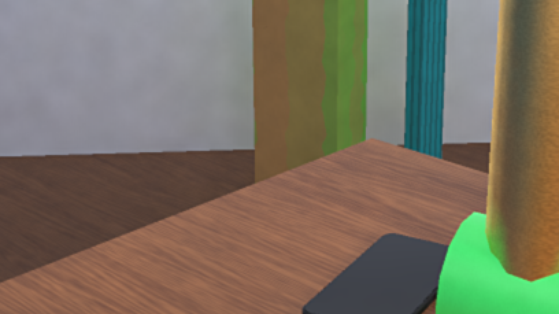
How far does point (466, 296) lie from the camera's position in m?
0.609

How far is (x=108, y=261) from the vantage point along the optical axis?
88.2cm

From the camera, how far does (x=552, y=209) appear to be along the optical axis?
22.75 inches

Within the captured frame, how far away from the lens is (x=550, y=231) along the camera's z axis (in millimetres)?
582

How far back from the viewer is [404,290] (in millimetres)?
820

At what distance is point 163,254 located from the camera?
2.930ft

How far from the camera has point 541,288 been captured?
590 mm
